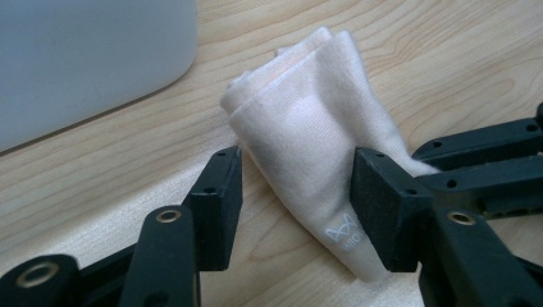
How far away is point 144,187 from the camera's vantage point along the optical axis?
0.114 m

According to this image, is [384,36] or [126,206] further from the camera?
[384,36]

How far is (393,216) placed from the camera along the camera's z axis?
68 mm

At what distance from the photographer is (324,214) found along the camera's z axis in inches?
3.61

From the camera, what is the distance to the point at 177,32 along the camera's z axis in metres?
0.116

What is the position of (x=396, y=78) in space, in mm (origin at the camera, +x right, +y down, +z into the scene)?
(75, -45, 167)

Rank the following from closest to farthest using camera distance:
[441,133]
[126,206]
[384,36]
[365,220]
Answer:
[365,220]
[126,206]
[441,133]
[384,36]

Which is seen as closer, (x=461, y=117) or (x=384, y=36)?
(x=461, y=117)

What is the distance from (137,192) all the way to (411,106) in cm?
14.7

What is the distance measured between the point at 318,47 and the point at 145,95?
0.291 feet

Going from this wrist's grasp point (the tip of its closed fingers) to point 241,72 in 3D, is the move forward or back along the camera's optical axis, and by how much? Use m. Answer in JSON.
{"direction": "forward", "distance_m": 0.038}

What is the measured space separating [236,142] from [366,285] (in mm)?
81

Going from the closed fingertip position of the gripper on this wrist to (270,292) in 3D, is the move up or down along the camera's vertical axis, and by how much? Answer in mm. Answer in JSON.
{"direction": "down", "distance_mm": 43}

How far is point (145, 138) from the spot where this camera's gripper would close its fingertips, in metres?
0.069

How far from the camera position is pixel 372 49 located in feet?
0.582

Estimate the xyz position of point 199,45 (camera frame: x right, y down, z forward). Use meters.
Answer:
(-0.041, -0.062, 0.157)

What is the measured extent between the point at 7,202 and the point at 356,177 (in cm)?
12.8

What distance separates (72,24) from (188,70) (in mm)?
63

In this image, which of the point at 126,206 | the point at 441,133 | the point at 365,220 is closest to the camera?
the point at 365,220

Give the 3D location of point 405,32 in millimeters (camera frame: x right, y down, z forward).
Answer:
(93, -84, 191)

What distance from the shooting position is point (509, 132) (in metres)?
0.097

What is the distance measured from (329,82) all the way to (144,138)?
85mm

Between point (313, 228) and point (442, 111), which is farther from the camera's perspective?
point (442, 111)

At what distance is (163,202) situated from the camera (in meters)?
0.112

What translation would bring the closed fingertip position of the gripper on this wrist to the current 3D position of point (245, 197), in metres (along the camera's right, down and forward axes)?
(-0.021, 0.011, 0.004)

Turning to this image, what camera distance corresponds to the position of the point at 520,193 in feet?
0.291

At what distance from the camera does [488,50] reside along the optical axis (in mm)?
195
